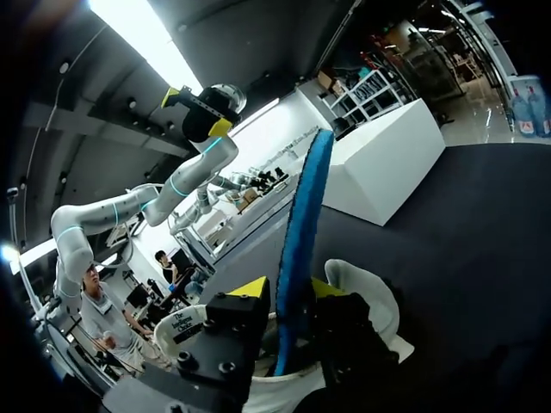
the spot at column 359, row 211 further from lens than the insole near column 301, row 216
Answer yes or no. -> yes
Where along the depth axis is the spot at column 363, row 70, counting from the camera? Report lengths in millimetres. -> 2241
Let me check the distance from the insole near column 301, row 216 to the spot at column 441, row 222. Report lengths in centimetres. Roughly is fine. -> 25
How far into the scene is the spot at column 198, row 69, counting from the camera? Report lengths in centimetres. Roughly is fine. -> 218
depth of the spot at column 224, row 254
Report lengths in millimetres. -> 1151
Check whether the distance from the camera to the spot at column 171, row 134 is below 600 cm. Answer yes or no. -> yes
